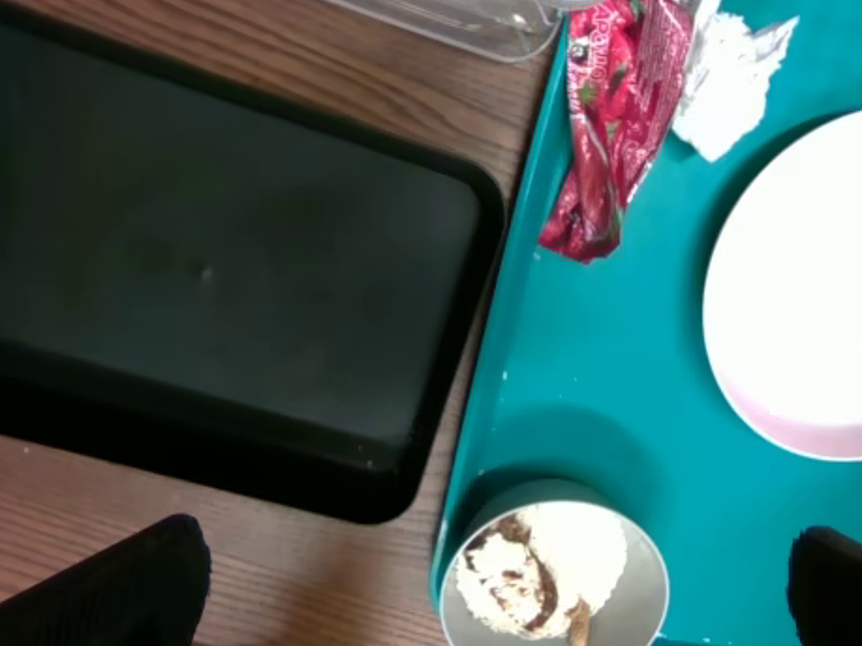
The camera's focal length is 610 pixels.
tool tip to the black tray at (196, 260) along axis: 8.6 inches.
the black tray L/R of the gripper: Left.
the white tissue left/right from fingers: Right: 4.0 inches.
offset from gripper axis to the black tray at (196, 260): Left: 6.0 inches, down: 1.1 inches.
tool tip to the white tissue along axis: 8.7 inches.
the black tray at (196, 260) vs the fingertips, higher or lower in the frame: Higher.
